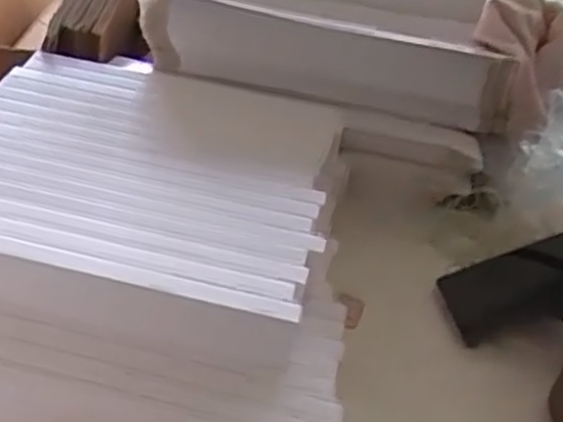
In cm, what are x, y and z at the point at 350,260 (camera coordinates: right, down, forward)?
(6.2, 4.6, 70.0)

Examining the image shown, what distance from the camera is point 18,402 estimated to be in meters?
0.514

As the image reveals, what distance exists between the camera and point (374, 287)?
680 mm

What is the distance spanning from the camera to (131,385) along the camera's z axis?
50.8 centimetres

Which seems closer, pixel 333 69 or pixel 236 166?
pixel 236 166

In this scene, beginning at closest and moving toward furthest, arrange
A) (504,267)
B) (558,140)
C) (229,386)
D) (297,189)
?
1. (229,386)
2. (297,189)
3. (504,267)
4. (558,140)

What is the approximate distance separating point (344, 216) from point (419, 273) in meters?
0.104

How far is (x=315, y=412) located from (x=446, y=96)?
352 mm

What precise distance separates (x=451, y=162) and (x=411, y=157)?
37 mm

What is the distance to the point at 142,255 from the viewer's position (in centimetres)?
53.6

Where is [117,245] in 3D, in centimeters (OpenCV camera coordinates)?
(-11.8, 2.5, 54.1)

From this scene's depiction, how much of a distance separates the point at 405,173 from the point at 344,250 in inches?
4.11

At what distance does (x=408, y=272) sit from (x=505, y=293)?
0.083m

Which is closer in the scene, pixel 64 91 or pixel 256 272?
pixel 256 272

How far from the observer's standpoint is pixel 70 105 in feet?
2.195

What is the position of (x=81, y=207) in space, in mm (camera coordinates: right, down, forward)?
(-149, -3, 561)

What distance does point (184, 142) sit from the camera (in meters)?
0.642

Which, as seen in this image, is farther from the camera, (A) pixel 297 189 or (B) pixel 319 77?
(B) pixel 319 77

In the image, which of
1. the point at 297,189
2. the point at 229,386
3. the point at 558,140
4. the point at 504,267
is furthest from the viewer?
the point at 558,140

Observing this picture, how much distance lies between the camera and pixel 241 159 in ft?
2.056

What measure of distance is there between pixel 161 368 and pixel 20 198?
16.9 cm

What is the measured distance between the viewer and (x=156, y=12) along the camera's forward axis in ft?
2.363

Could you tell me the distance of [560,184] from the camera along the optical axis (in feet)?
2.395
